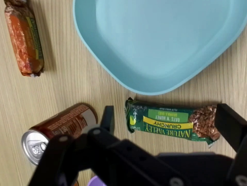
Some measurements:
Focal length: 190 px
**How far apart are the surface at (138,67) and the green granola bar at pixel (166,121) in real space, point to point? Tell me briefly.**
Best guess: 8.4 centimeters.

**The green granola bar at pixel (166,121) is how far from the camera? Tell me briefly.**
Roughly 24.8 centimeters from the viewpoint.

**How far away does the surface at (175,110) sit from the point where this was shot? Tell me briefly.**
Around 24.3 centimeters.

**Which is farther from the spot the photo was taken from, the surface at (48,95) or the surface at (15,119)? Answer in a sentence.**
The surface at (15,119) is farther.

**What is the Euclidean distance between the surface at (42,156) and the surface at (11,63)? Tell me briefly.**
Looks like 33.8 centimeters.

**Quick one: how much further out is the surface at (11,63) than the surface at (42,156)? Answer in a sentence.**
My estimate is 27.5 centimeters.

